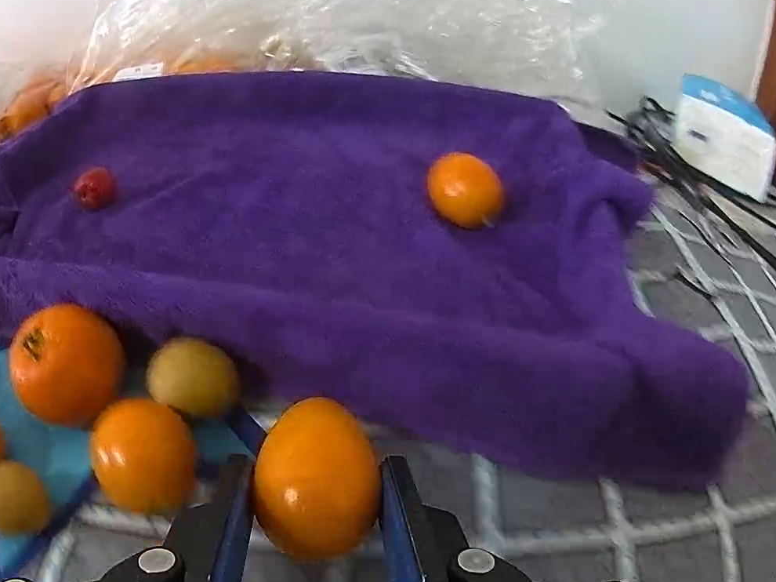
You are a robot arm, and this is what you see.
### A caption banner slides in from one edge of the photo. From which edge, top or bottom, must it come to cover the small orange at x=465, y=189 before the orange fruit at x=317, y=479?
top

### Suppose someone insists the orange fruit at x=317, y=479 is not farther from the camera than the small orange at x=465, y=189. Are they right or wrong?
right

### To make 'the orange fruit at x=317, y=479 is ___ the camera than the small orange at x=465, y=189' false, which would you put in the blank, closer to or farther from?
farther from

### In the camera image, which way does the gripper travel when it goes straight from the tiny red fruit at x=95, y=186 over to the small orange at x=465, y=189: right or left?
right

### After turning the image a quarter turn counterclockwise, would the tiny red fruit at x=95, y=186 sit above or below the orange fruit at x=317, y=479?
below

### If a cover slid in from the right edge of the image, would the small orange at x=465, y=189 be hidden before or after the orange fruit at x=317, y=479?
before

